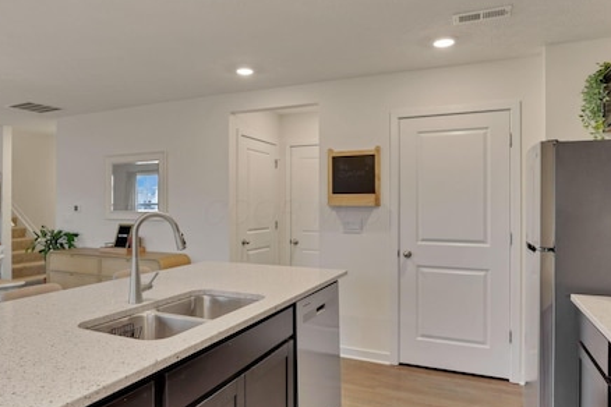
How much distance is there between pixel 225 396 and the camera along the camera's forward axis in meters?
1.49

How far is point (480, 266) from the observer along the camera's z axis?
3358mm

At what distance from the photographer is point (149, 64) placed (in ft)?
11.1

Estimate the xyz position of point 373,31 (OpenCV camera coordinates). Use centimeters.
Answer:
(43, -111, 277)

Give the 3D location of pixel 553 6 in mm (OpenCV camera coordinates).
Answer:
(1387, -1107, 2455)

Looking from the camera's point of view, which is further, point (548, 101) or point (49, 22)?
point (548, 101)

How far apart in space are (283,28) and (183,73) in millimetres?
1274

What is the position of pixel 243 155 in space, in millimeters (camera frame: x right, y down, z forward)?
(-663, -506, 4482)

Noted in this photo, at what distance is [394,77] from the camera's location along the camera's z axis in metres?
3.64

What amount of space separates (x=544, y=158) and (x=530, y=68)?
4.65 ft

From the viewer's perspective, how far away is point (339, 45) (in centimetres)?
301

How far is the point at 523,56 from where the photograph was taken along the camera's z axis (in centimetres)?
326

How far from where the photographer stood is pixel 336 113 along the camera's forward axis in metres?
3.84

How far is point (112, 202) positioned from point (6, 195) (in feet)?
7.65

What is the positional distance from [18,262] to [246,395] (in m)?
6.36

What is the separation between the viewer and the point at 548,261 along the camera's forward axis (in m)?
2.15

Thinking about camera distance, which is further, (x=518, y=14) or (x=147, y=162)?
(x=147, y=162)

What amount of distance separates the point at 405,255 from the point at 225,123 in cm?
220

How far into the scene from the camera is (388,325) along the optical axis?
11.9 feet

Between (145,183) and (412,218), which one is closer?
(412,218)

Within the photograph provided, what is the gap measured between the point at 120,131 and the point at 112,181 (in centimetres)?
60

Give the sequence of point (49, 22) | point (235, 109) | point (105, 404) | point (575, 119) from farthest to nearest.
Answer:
1. point (235, 109)
2. point (575, 119)
3. point (49, 22)
4. point (105, 404)

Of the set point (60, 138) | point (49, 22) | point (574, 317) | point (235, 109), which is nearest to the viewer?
point (574, 317)
